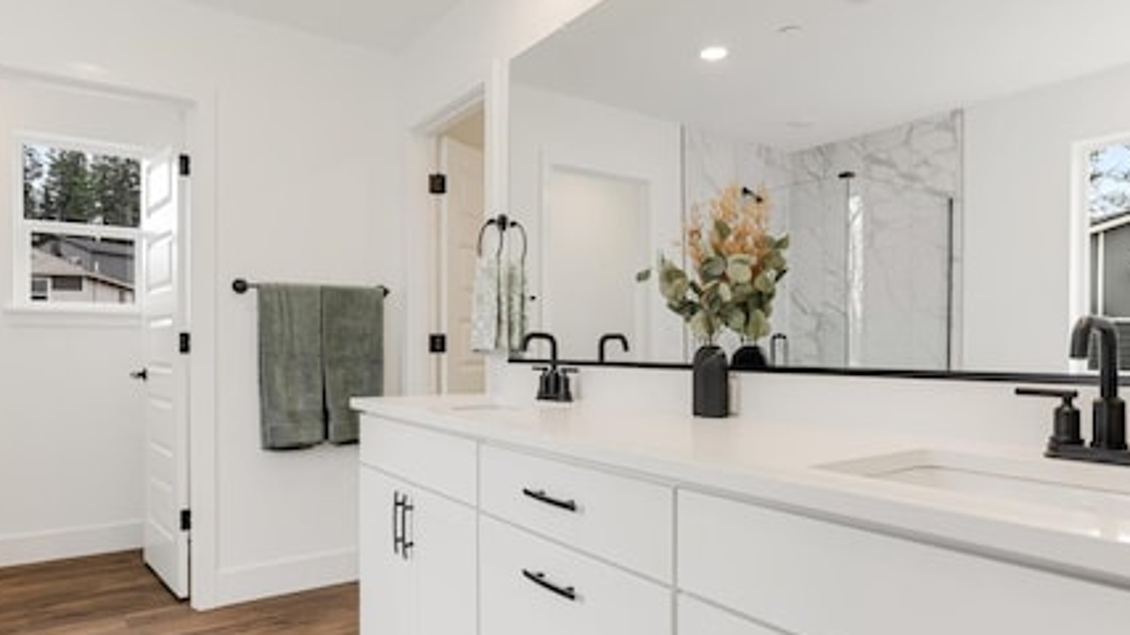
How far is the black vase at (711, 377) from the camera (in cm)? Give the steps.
Endpoints: (711, 344), (711, 418)
Actual span ≈ 17.9 cm
Span in the image = 418 - 344 = 74 px
Focal length ≈ 710 px
Distance = focal length × actual span / span in the image = 710 × 17.9 / 74 = 171.7 cm
